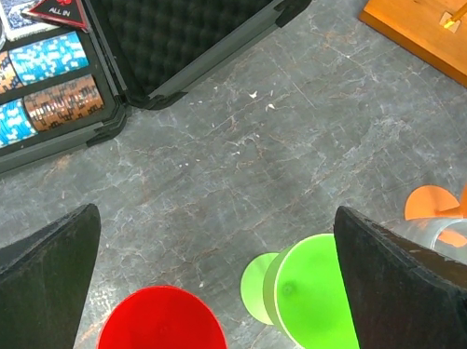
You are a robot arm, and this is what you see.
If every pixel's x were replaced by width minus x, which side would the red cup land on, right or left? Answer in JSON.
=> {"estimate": "right"}
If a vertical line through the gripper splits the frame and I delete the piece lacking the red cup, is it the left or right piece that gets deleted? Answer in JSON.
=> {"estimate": "right"}
